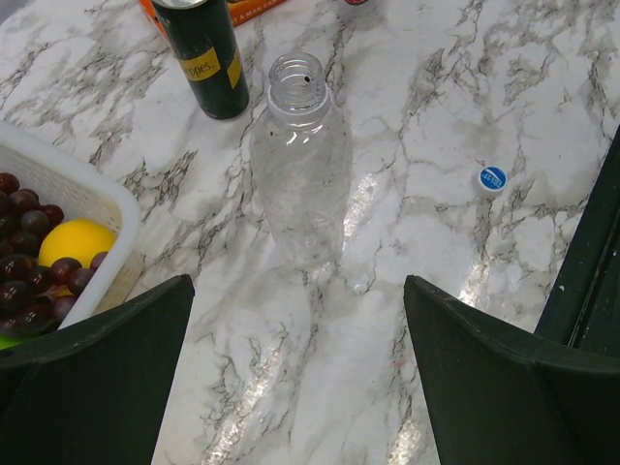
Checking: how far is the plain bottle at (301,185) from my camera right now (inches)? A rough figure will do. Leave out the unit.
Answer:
9
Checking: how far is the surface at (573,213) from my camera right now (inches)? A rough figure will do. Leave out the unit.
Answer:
15
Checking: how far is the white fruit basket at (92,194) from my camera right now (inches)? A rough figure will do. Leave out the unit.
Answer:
11
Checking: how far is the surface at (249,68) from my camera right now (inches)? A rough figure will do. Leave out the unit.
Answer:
17
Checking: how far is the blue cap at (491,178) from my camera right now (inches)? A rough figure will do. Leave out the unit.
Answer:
15
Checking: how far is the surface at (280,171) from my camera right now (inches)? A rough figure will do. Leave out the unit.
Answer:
9
